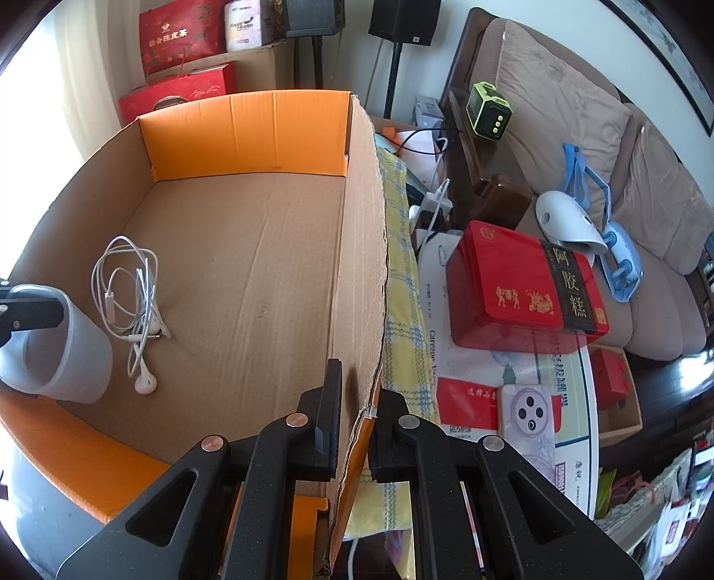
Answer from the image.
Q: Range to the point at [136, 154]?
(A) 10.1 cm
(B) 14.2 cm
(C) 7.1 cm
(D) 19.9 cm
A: (D)
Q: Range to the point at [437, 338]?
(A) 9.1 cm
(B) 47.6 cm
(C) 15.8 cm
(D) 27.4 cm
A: (D)
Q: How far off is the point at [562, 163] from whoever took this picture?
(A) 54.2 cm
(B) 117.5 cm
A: (A)
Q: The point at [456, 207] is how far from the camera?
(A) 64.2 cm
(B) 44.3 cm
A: (B)
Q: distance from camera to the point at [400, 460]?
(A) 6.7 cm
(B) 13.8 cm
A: (A)
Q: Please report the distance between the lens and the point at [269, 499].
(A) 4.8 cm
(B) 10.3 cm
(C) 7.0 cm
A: (A)
